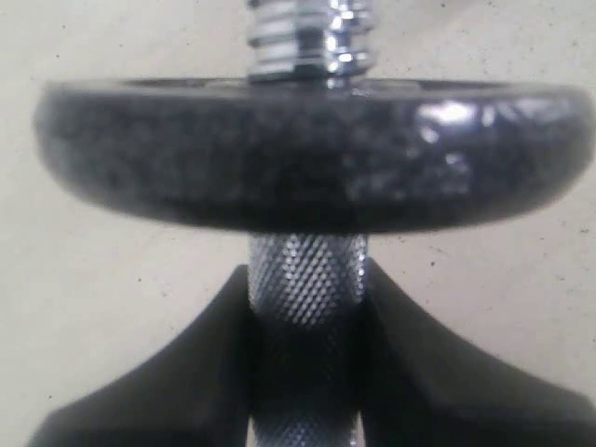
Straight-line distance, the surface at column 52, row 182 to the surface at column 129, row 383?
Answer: 9 in
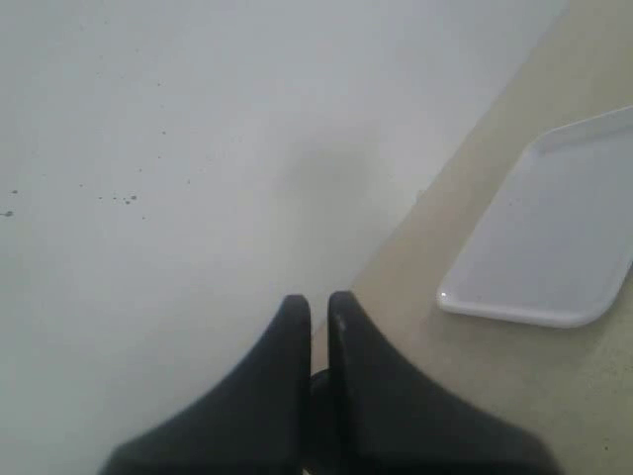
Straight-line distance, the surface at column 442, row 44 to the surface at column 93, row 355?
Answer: 24 in
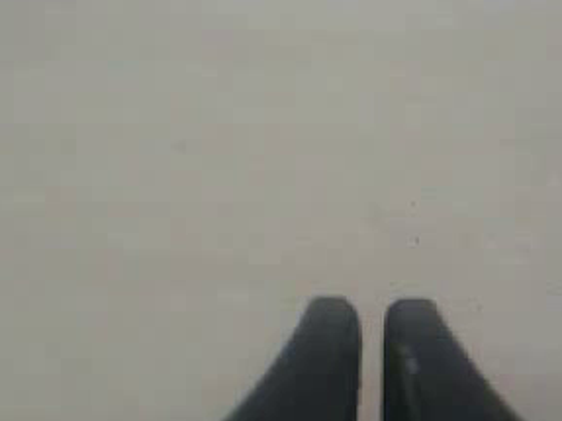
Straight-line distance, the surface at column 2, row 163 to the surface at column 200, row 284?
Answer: 6 in
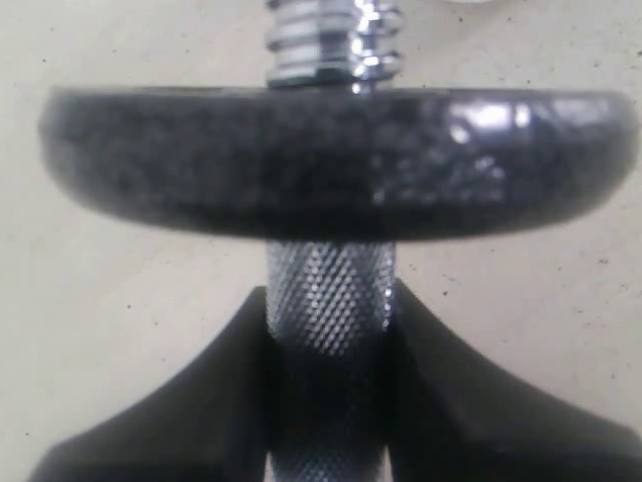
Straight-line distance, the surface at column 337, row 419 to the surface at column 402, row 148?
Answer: 2 in
